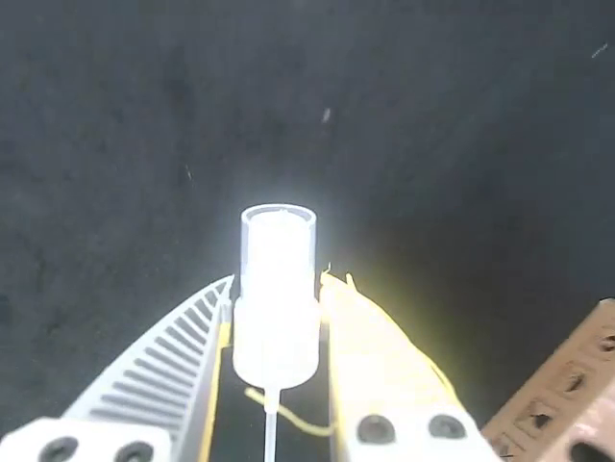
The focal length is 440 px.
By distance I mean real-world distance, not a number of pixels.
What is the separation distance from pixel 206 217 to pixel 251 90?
0.253 ft

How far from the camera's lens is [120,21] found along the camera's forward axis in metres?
0.243

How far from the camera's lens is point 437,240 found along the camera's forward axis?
0.269 meters

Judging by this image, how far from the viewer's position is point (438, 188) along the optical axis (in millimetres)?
266

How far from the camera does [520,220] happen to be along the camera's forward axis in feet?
0.894

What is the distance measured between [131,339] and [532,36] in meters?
0.299

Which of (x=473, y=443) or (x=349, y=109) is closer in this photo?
(x=473, y=443)

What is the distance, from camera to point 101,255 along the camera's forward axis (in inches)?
9.93

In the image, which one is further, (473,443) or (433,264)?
(433,264)

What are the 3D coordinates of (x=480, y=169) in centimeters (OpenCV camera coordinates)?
(11.3, -3.4, 26.7)

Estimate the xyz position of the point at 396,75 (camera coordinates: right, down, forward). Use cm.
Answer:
(5.9, -8.8, 25.7)

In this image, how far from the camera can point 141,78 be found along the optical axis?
0.808 ft

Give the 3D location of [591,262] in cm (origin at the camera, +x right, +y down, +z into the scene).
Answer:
(18.8, 2.3, 27.9)

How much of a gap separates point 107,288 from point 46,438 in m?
0.198

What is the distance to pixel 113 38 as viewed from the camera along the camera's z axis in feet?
0.800

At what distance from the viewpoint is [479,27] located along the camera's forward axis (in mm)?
259

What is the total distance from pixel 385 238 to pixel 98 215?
169mm

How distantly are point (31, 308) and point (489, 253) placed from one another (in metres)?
0.274

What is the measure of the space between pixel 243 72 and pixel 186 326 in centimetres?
18.3

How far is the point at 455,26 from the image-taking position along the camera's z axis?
0.845ft
